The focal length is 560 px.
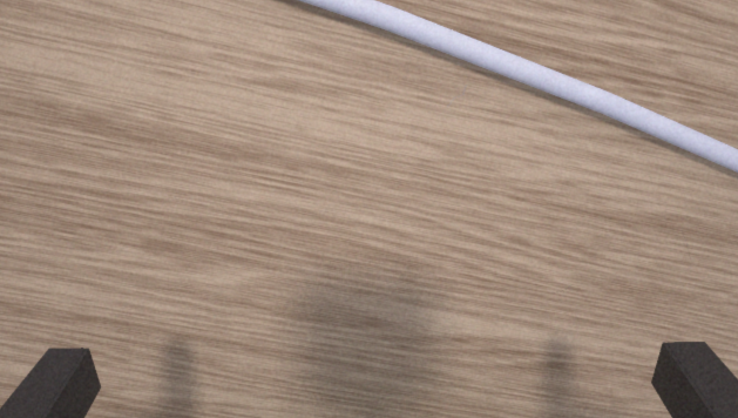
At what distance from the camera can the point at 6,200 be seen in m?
0.160

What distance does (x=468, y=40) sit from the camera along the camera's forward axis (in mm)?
142

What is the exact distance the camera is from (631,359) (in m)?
0.204

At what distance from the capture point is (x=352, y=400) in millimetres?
205

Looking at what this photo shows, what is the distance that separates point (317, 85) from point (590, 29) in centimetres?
7.5

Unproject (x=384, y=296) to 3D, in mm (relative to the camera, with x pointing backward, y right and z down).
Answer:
(-184, 5, 29)

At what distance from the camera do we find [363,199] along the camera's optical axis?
16.7 centimetres

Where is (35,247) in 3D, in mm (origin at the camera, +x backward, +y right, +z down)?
(-168, -101, 12)

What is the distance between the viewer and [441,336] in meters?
0.193

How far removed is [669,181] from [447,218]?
0.068 meters

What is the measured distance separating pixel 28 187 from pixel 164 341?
0.214ft

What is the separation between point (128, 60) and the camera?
144 millimetres

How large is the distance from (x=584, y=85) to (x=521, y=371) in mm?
106

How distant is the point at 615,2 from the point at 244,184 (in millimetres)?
113

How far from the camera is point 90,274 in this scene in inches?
6.82

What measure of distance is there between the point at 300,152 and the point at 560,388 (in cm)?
13.1

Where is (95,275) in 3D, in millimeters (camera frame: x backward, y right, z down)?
(-173, -86, 21)

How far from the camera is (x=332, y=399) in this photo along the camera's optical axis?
204 millimetres
